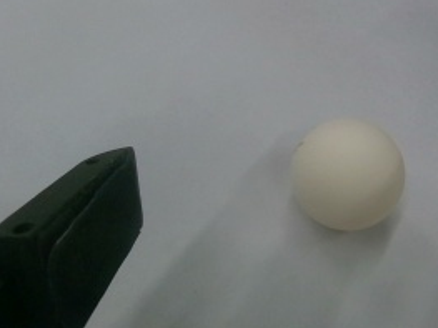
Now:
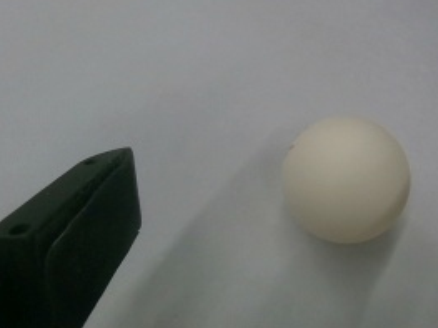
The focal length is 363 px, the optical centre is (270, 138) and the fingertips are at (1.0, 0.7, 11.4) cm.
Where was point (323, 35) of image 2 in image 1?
[325, 52]
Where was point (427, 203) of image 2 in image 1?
[423, 204]
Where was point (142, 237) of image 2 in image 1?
[151, 235]
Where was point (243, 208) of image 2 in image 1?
[254, 205]
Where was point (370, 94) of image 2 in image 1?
[369, 104]
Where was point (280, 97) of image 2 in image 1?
[286, 105]
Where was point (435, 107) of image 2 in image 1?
[428, 117]
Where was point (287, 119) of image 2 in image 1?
[292, 124]
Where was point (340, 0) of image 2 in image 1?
[340, 21]
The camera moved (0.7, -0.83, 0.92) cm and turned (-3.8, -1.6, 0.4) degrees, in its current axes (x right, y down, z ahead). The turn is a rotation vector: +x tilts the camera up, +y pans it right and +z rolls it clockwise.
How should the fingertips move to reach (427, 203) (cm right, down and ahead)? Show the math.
Match in image 1: (423, 204)
Lens distortion: small
Without the rotation = (423, 204) rotated by (3.8, 1.6, -0.4) degrees = (434, 179)
Shift in y = 179 − 203 = -24 px
Pixels from centre = 179 − 138 = 41 px
Depth = (focal length × move down − pixels from centre × move ahead) ÷ shift = (363 × (-0.83) − 41 × 0.92) ÷ (-24) = (-301.29 − 37.72) ÷ (-24) = -339.01 ÷ (-24) = 14.1 cm
Right of the camera = (x − centre x) × depth ÷ focal length = (427 − 270) × 14.1 ÷ 363 = 6.1 cm
Down from the camera = (y − centre y) × depth ÷ focal length = (203 − 138) × 14.1 ÷ 363 = 2.5 cm
Offset = (right, down, depth) − fingertips = (6.1, 2.5, 14.1) − (1.0, 0.7, 11.4) = (5.1, 1.8, 2.7) cm
Between the fingers? no
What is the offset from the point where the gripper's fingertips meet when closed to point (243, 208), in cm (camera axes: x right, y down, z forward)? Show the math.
Match in image 1: (254, 205)
Lens distortion: small
Without the rotation = (254, 205) rotated by (3.8, 1.6, -0.4) degrees = (265, 180)
Shift in y = 180 − 208 = -28 px
Pixels from centre = 180 − 138 = 42 px
Depth = (focal length × move down − pixels from centre × move ahead) ÷ shift = (363 × (-0.83) − 42 × 0.92) ÷ (-28) = (-301.29 − 38.64) ÷ (-28) = -339.93 ÷ (-28) = 12.1 cm
Right of the camera = (x − centre x) × depth ÷ focal length = (243 − 270) × 12.1 ÷ 363 = -0.9 cm
Down from the camera = (y − centre y) × depth ÷ focal length = (208 − 138) × 12.1 ÷ 363 = 2.3 cm
Offset = (right, down, depth) − fingertips = (-0.9, 2.3, 12.1) − (1.0, 0.7, 11.4) = (-1.9, 1.6, 0.7) cm
Between the fingers? maybe
